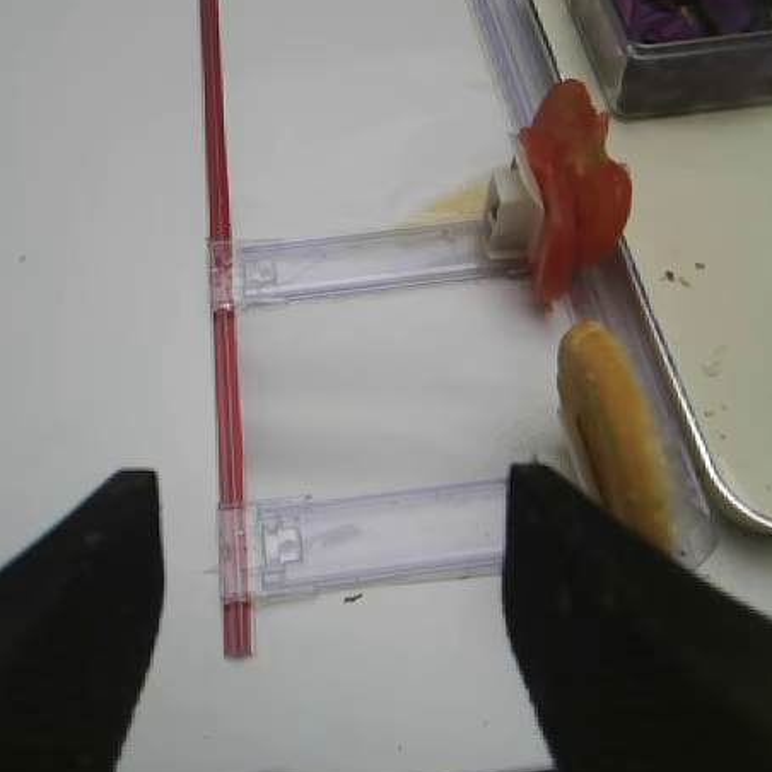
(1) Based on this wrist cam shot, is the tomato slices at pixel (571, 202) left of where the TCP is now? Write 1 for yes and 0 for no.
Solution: 0
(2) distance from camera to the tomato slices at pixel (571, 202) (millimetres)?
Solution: 359 mm
